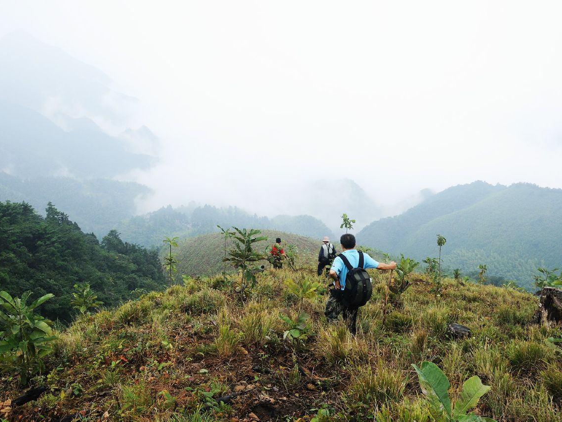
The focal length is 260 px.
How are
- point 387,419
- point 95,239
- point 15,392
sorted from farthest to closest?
point 95,239
point 15,392
point 387,419

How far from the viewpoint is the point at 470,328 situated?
5.12m

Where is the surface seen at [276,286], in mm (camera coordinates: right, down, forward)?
(-133, 2387, 7975)

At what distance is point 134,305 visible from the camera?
6296 millimetres

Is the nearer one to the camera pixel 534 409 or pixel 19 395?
pixel 534 409

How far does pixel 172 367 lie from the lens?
12.0 feet

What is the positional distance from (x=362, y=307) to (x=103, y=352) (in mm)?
5131

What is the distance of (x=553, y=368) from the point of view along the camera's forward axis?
3.25m

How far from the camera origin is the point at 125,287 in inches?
1336

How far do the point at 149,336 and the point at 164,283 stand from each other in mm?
43285

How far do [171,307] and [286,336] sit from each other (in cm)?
351

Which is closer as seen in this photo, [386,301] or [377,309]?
[386,301]

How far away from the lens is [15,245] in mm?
27189

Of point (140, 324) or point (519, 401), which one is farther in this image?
point (140, 324)

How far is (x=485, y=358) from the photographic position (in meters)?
3.54

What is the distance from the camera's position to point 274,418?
276cm

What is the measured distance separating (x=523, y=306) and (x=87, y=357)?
36.4 feet

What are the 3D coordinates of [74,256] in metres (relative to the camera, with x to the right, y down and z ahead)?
(-27.60, 6.18, 34.65)

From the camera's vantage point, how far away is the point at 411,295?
7881mm

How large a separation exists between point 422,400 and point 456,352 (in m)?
1.82

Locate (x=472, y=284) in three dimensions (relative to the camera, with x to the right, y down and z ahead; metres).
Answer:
(9.53, 3.69, 12.49)

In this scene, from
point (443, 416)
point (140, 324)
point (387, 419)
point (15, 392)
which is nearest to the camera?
point (443, 416)

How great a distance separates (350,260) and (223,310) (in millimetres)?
2795
